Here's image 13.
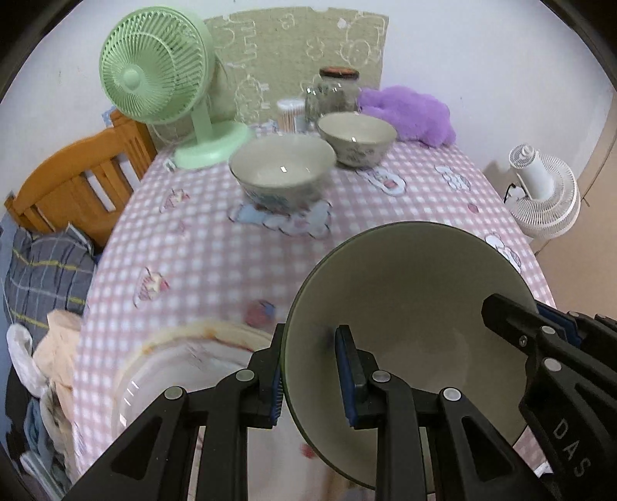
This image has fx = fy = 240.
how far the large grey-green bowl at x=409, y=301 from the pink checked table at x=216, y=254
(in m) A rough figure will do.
0.22 m

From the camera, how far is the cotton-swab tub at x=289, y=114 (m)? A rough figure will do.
0.36 m

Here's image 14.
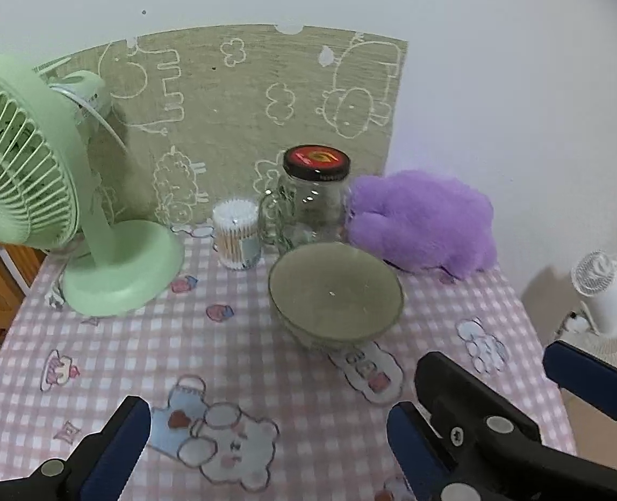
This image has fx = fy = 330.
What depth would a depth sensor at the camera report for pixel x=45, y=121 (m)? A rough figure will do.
0.15 m

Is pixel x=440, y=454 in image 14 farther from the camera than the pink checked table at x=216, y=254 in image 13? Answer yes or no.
no

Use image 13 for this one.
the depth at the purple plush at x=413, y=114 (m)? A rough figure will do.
0.37 m

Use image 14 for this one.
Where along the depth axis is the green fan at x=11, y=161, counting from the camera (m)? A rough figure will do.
0.15 m

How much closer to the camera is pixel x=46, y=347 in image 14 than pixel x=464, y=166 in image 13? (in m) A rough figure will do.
0.11 m

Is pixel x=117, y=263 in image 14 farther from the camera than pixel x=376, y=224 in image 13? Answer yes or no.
yes

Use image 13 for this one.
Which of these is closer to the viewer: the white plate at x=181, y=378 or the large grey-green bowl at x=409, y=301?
the large grey-green bowl

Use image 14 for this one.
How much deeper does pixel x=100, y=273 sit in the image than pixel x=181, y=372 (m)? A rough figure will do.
0.06 m

